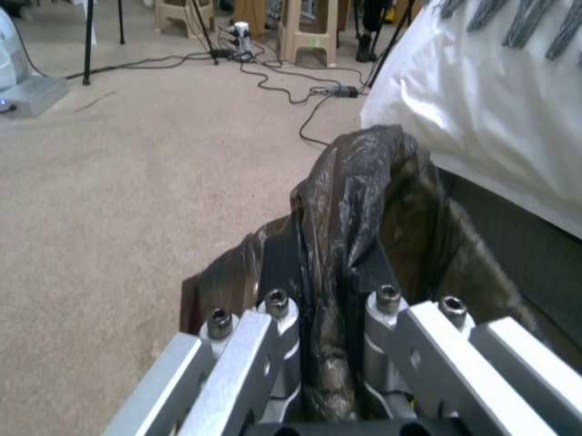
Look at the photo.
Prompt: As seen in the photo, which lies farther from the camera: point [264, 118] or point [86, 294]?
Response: point [264, 118]

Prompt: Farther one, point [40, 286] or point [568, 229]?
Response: point [40, 286]

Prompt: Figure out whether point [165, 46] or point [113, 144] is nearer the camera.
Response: point [113, 144]

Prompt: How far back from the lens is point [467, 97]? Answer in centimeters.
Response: 55.8 centimeters

